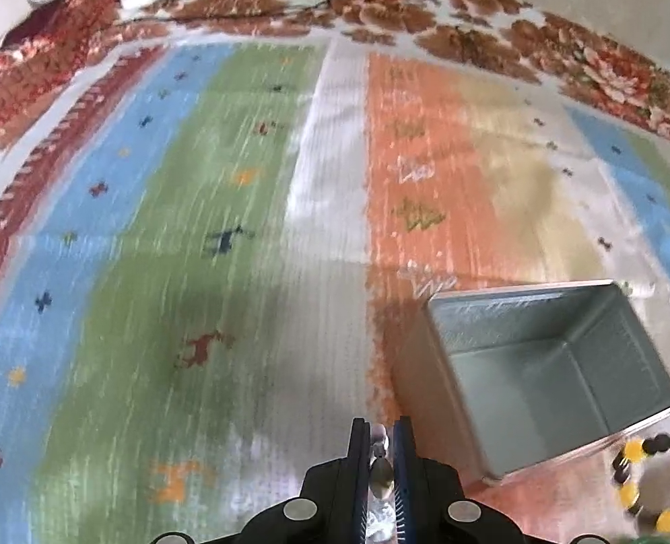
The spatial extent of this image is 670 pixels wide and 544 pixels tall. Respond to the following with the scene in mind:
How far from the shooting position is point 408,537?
2.60 inches

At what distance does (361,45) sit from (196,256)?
0.460 m

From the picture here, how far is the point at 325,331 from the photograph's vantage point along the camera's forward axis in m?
0.250

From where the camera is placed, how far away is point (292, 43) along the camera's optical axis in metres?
0.548

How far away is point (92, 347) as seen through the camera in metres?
0.225

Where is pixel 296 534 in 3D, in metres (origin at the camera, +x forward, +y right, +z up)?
(0.067, -0.009, -0.049)

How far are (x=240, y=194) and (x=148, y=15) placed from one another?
1.961ft

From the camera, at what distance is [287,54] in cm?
51.6

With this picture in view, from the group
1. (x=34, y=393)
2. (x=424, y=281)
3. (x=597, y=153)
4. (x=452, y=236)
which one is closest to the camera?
(x=34, y=393)

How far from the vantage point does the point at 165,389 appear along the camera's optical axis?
0.213 meters

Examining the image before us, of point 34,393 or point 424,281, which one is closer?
point 34,393

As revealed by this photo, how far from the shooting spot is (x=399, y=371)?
0.734 feet

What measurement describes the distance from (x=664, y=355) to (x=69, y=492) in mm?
438

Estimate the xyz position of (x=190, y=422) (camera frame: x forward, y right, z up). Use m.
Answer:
(0.202, -0.079, -0.078)

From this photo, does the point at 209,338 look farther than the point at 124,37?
No

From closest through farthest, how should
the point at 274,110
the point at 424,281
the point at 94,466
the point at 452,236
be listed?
the point at 94,466
the point at 424,281
the point at 452,236
the point at 274,110

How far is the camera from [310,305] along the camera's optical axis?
0.262 metres

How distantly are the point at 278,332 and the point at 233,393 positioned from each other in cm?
4.7

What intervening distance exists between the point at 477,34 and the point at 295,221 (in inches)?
24.75

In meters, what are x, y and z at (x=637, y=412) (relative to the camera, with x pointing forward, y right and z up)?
(0.196, 0.187, -0.082)

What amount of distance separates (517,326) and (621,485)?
134 millimetres

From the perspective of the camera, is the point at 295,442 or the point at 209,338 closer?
the point at 295,442

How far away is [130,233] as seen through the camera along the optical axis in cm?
28.6
